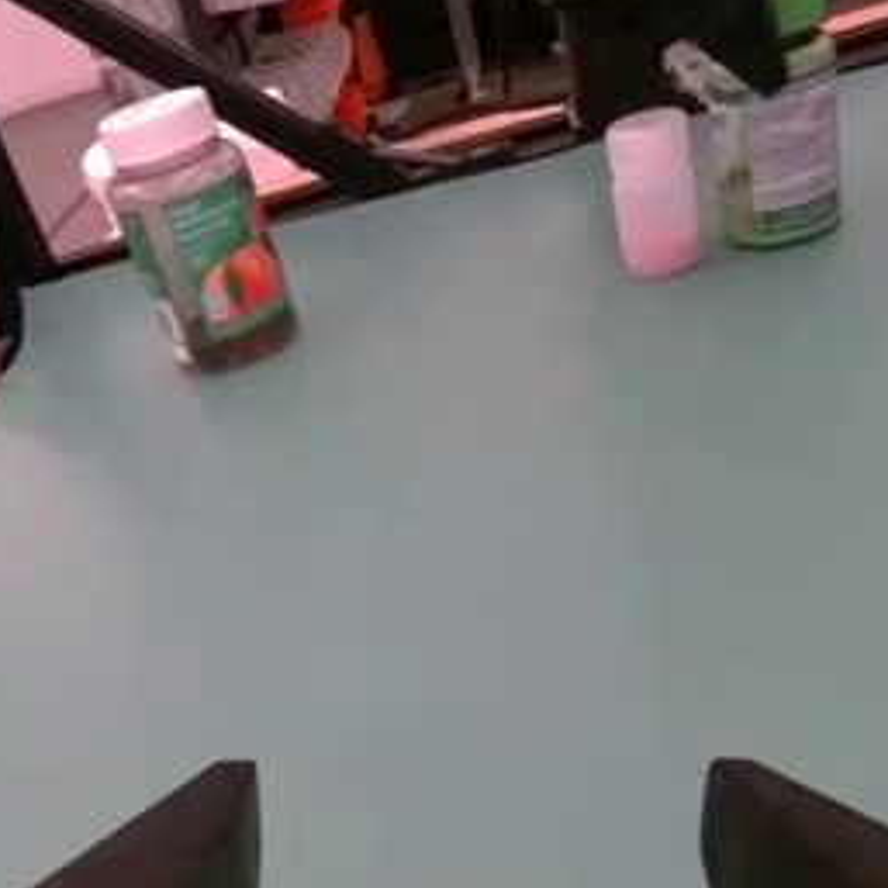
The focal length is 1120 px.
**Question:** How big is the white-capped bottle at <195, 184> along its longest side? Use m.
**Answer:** It measures roughly 0.119 m.

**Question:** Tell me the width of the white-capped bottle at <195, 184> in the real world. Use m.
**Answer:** Probably around 0.064 m.

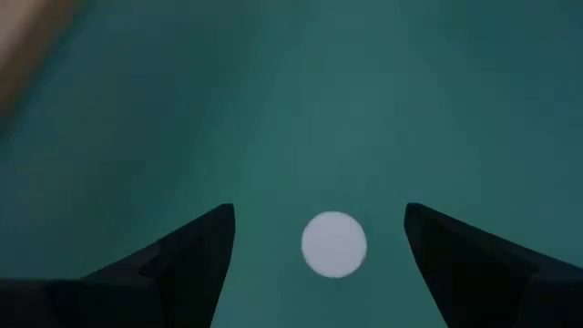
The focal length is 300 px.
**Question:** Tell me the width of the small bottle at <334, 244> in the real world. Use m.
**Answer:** Probably around 0.033 m.

